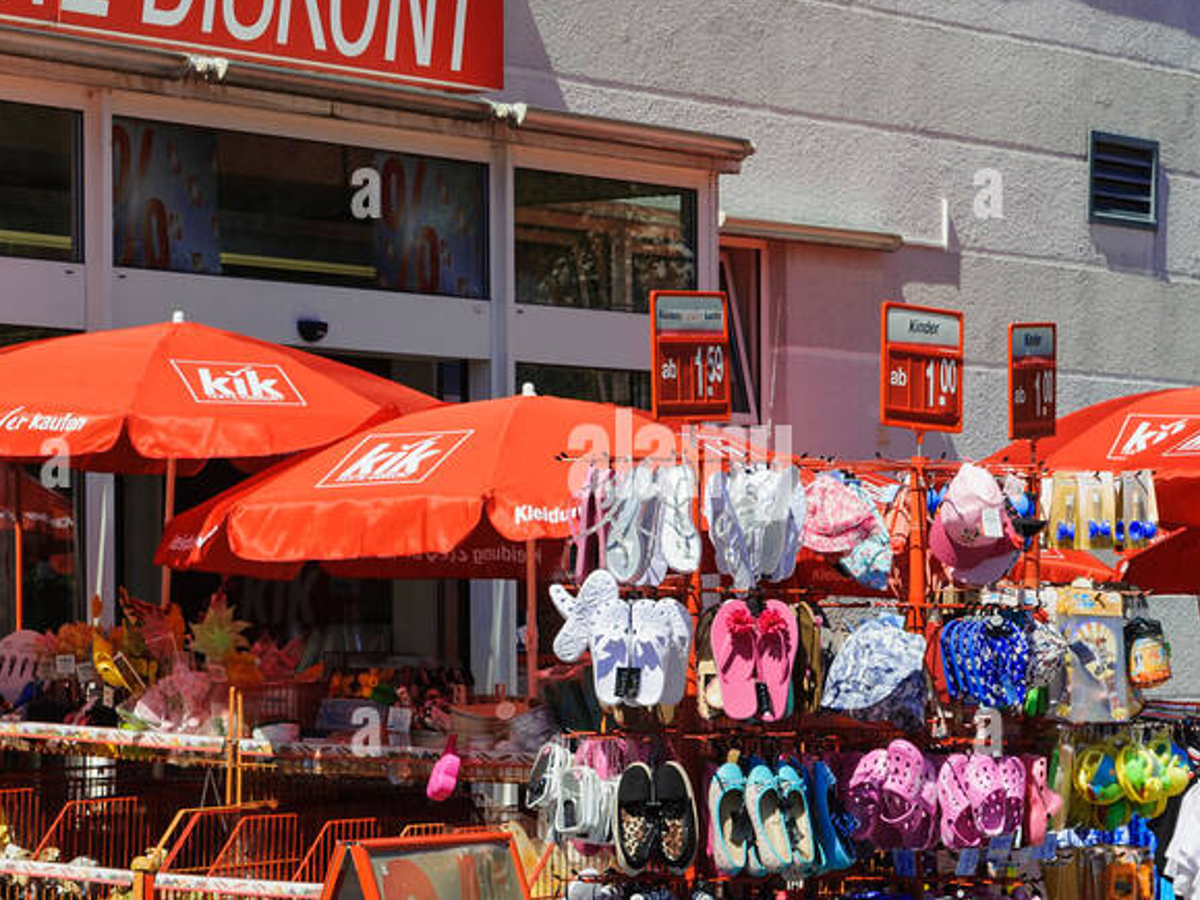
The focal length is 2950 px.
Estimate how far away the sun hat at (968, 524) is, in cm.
921.1
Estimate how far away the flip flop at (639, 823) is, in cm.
858.6
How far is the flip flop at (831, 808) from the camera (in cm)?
883.6
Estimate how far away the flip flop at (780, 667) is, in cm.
876.6
